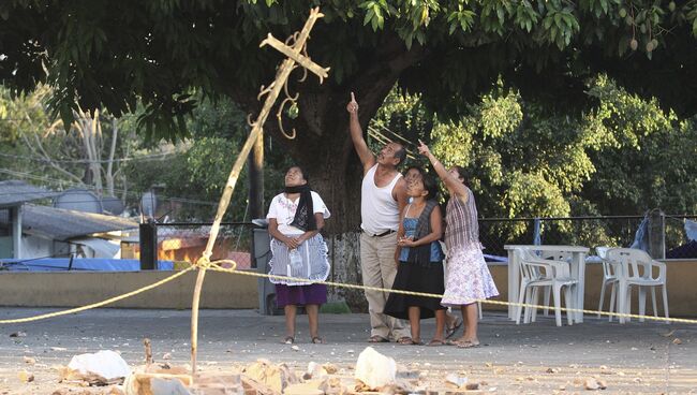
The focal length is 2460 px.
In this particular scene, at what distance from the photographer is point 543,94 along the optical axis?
29.8 metres

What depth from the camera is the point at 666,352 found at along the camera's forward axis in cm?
2072

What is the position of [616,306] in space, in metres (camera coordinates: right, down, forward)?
(3.16, 1.28, 29.06)

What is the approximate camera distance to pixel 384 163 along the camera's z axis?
21.9 metres

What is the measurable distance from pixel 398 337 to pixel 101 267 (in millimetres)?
27539

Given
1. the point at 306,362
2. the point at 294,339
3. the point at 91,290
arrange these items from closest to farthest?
the point at 306,362 < the point at 294,339 < the point at 91,290

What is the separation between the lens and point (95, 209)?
248ft

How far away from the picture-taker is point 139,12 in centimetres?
2375

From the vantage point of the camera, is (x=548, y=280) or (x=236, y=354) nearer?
(x=236, y=354)

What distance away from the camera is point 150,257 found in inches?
1362

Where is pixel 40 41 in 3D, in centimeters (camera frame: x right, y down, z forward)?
(-327, -165, 2609)

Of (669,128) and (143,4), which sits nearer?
(143,4)

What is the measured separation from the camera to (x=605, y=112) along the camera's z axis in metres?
45.6

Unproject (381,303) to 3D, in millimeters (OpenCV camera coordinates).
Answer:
(299, 965, 22500)

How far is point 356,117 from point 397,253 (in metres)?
1.30

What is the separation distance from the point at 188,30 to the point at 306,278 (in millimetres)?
2765

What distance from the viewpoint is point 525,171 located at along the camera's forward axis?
52375 mm

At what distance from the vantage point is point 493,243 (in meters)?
36.7

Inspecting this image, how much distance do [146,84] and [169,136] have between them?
2408 mm

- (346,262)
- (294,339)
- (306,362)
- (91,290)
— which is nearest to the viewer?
(306,362)

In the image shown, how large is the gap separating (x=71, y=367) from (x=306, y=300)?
669 cm

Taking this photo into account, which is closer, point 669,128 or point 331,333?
point 331,333

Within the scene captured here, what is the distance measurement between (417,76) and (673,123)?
20773mm
